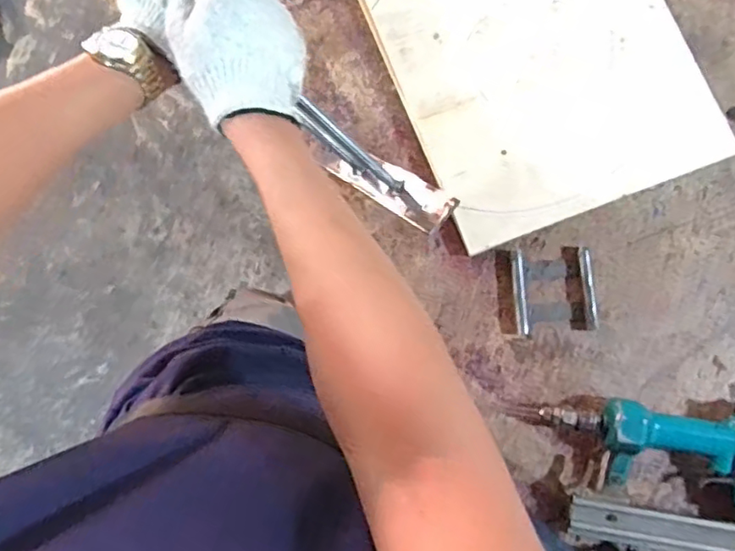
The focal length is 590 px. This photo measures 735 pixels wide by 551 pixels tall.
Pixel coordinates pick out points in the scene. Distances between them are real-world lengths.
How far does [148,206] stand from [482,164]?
1.001m

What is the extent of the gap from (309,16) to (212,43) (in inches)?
13.51

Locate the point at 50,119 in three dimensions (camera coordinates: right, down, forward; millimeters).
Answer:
(-203, -100, 380)

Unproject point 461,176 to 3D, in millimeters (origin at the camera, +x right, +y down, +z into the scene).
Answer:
(106, -112, 655)

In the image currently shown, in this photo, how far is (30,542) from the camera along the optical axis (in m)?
0.254

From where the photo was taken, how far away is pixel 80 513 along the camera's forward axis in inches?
11.07

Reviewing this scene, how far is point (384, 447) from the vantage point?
0.320m

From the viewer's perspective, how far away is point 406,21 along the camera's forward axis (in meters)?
0.674

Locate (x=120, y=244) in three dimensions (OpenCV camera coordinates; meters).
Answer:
(-0.580, -0.077, 1.417)

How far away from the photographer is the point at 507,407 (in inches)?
25.41

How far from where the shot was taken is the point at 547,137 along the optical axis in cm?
66.2

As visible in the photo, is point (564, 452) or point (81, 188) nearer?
point (564, 452)

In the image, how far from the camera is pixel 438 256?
66.9cm

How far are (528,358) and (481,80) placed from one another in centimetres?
32.0

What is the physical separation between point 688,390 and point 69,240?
130.8cm

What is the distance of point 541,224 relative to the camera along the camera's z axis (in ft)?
2.132

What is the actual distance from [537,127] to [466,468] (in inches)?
18.63

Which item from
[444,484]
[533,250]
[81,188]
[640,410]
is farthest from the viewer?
[81,188]

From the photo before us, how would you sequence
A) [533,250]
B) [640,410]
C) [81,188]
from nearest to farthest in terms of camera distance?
[640,410]
[533,250]
[81,188]

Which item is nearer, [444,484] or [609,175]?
[444,484]

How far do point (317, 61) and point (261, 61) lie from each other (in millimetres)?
309

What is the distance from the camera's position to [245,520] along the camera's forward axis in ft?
1.018
